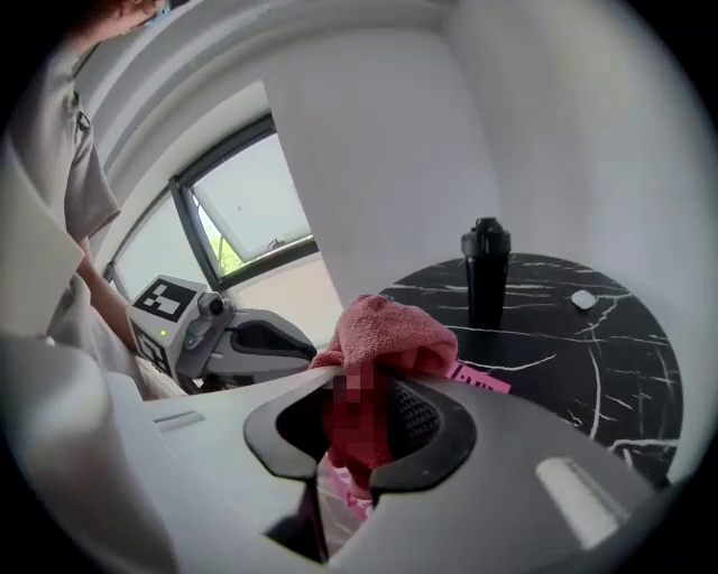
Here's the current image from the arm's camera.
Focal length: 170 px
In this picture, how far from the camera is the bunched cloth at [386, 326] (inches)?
3.7 in from the camera.
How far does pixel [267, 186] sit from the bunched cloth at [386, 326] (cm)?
They're about 138.8 cm apart.
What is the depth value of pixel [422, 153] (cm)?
About 65.9 cm from the camera.
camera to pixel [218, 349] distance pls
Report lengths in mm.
134 mm from the camera.
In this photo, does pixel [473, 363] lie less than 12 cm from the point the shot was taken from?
No
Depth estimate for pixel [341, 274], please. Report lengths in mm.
856 mm, roughly.
